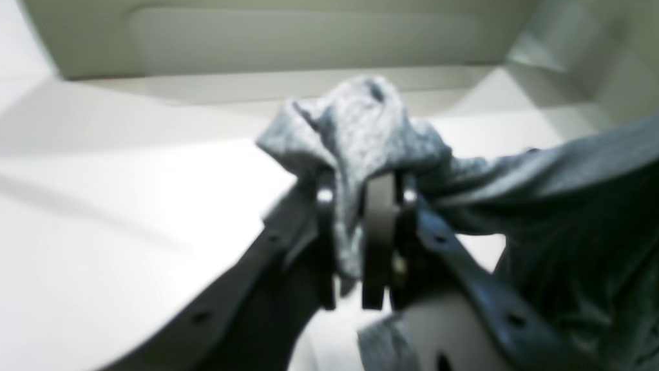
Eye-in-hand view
- the pale panel at (299, 37) depth (from camera) (cm): 53.3
- point (115, 326) depth (from camera) (cm): 34.5
- which farther point (464, 129) or point (9, 261): point (464, 129)
